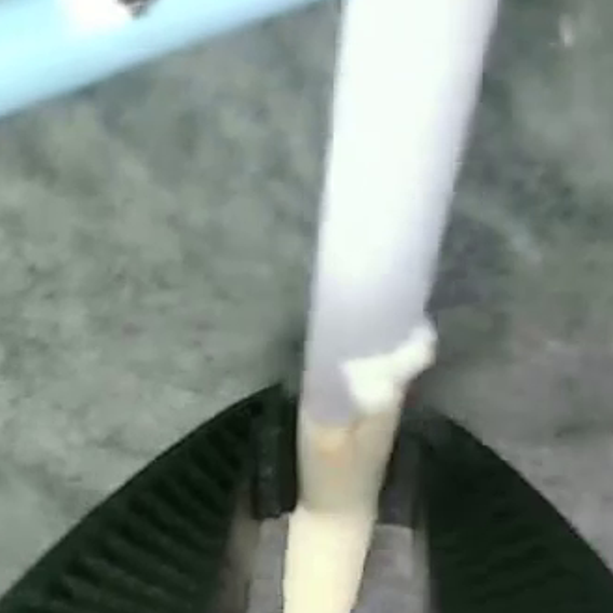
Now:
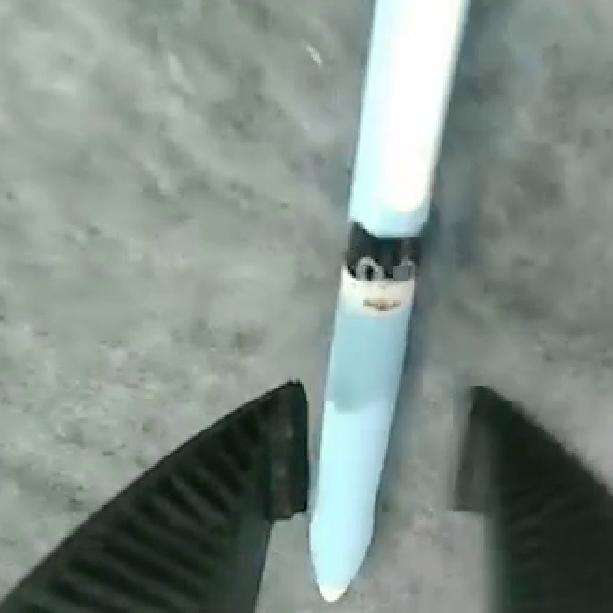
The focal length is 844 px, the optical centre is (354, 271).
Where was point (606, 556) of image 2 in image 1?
on the gripper
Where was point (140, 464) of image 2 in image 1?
hidden
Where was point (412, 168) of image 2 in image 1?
moved
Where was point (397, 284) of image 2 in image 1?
moved
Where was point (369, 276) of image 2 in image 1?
moved
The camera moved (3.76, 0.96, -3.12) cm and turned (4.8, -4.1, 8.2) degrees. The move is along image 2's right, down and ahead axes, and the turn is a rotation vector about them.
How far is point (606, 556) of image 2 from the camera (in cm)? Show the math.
Same point in image 1: it moves with the camera, so can't triangulate
Depth by eye ≈ 9.6 cm
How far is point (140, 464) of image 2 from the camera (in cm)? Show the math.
Same point in image 1: hidden, so can't triangulate
Depth by eye ≈ 15.9 cm
